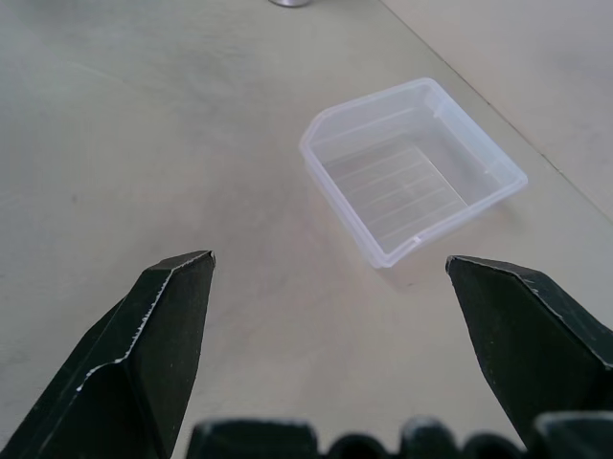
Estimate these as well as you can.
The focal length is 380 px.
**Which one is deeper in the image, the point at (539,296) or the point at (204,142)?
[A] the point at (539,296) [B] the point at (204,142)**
B

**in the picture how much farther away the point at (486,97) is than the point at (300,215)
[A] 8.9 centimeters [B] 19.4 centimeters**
A

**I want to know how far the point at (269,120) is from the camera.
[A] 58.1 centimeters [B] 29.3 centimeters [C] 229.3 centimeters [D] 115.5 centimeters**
B

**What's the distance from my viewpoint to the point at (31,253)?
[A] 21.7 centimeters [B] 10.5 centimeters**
A

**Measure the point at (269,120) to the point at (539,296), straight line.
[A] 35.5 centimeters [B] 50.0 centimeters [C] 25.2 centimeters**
C

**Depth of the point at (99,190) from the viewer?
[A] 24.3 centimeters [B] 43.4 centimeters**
A

